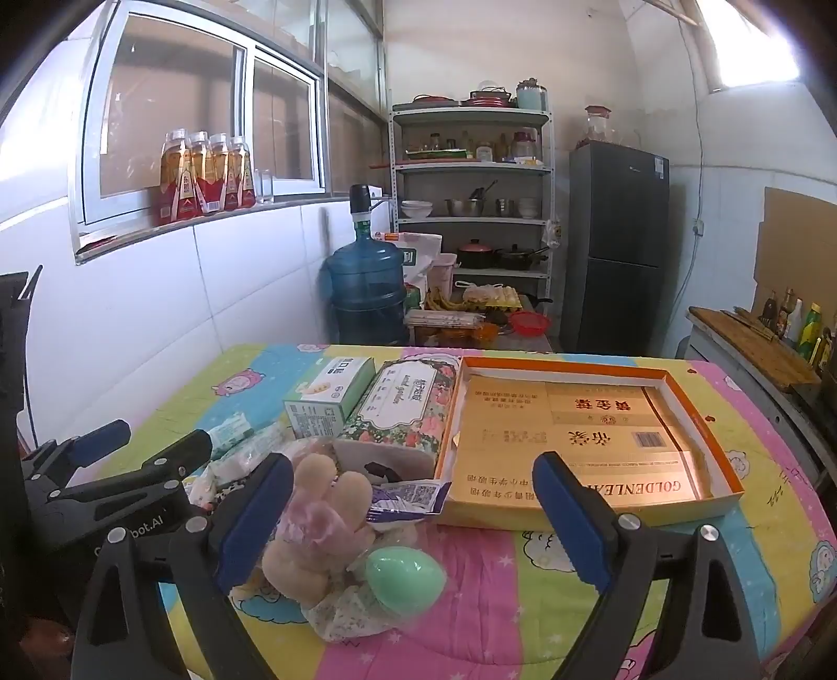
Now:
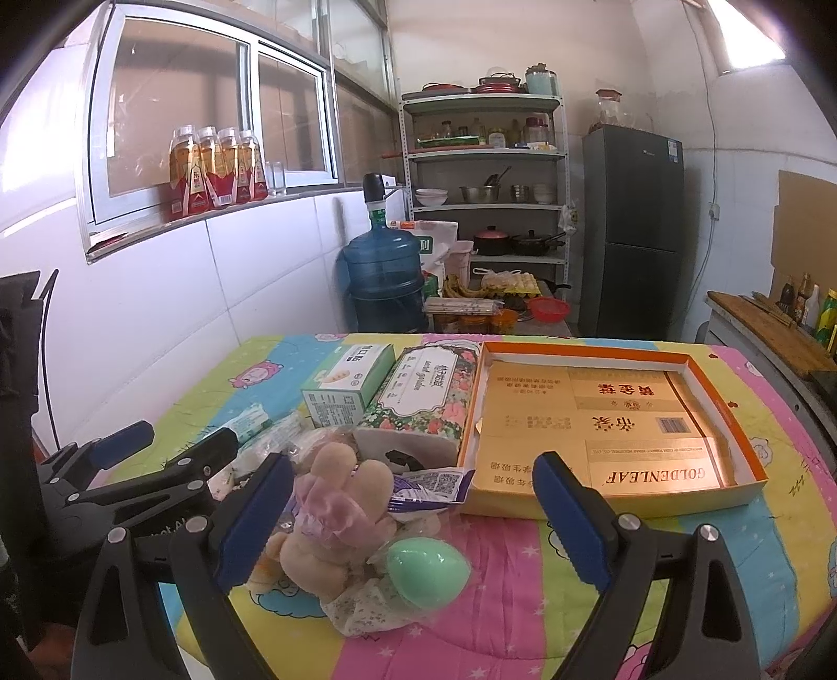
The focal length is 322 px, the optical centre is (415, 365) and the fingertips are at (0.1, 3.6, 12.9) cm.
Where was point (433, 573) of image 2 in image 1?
[411, 581]
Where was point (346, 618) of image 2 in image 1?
[326, 624]
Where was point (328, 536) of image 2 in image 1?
[309, 544]
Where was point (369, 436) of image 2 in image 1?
[348, 448]
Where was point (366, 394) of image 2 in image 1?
[347, 406]
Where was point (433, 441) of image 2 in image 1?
[411, 454]
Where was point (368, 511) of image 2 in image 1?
[347, 521]
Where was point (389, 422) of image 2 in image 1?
[368, 435]
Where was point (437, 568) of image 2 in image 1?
[414, 576]
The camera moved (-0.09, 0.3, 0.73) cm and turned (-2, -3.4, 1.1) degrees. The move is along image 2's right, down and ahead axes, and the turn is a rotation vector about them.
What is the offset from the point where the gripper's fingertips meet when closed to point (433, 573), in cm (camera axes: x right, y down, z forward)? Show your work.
Same point in image 1: (411, 581)
Lens distortion: too large to triangulate
Depth by eye ≈ 13.8 cm
Right of the camera ≈ 0.9 cm
Down from the camera ≈ 10.5 cm
Offset = (right, down, depth) − fingertips = (0.9, 10.5, 13.8) − (0.1, 3.6, 12.9) = (0.8, 6.9, 0.9) cm
Would the fingertips close on that exact spot? no
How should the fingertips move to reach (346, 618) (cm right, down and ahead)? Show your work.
Same point in image 1: (326, 624)
Lens distortion: too large to triangulate
Depth by eye ≈ 14.6 cm
Right of the camera ≈ -4.2 cm
Down from the camera ≈ 15.2 cm
Offset = (right, down, depth) − fingertips = (-4.2, 15.2, 14.6) − (0.1, 3.6, 12.9) = (-4.3, 11.6, 1.7) cm
Would the fingertips close on that exact spot? no
